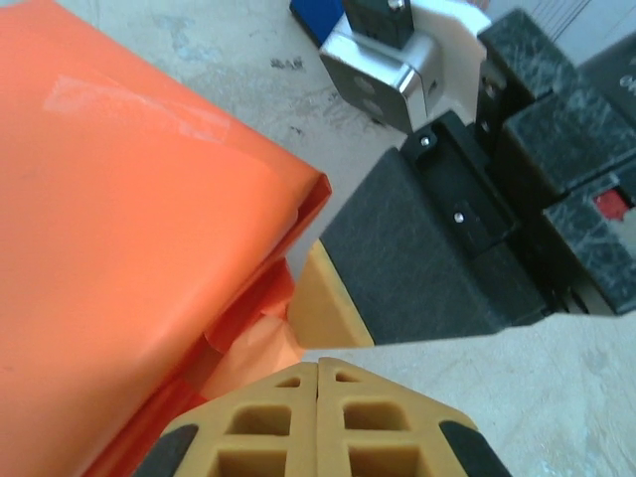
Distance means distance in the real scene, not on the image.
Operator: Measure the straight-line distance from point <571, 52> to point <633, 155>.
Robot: about 0.573 m
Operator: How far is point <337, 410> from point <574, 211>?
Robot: about 0.060 m
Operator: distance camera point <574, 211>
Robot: about 0.076 m
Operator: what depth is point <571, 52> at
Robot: about 0.514 m
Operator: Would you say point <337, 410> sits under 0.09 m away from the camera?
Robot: yep
